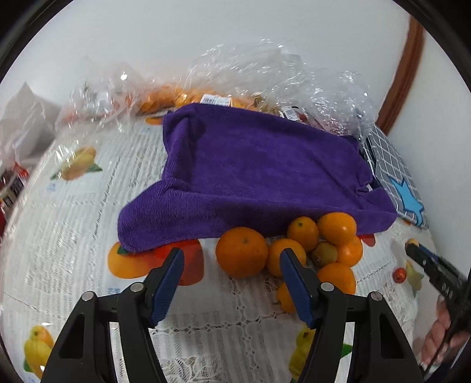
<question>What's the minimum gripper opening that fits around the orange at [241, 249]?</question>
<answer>Maybe 40 millimetres.</answer>
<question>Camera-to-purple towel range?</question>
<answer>Roughly 228 millimetres from the viewpoint.</answer>
